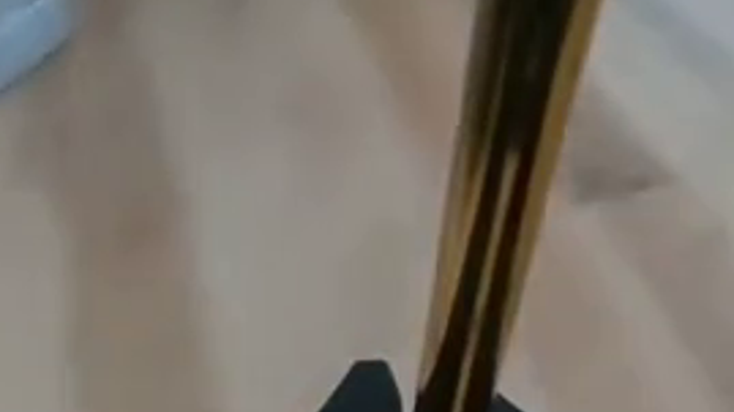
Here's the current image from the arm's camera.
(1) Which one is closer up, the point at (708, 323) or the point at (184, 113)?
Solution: the point at (708, 323)
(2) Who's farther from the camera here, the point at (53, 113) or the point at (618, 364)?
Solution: the point at (53, 113)
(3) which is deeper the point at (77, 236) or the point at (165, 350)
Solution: the point at (77, 236)
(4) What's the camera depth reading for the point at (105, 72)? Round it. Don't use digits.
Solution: forty-one centimetres
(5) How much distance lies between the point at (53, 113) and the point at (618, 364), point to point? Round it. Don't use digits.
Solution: twenty-six centimetres
